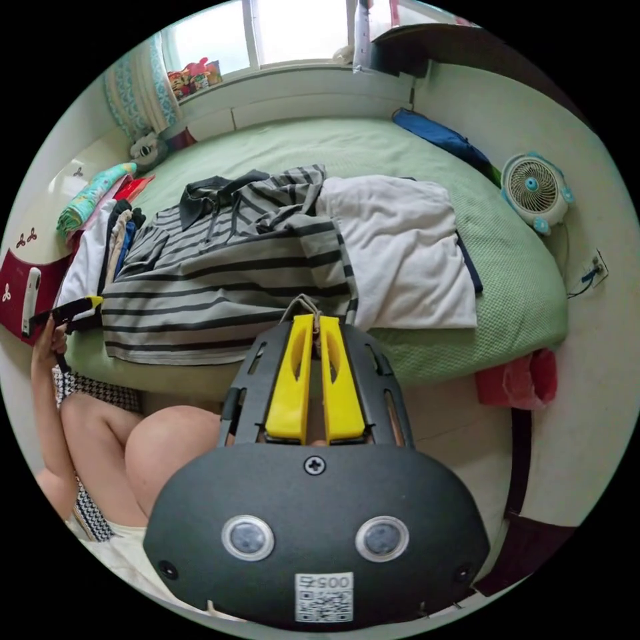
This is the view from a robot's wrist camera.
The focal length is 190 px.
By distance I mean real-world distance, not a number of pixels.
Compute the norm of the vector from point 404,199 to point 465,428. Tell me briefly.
I get 84.6 centimetres.

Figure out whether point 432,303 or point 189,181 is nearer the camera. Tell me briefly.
Point 432,303 is nearer.

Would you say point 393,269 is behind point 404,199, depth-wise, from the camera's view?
no

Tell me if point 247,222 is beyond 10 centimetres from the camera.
yes

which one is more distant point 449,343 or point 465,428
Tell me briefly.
Point 465,428 is deeper.

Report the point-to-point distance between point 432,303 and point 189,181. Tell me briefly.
I'd say 84.0 centimetres.

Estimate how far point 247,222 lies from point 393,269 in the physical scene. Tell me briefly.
Around 28.1 centimetres, point to point.

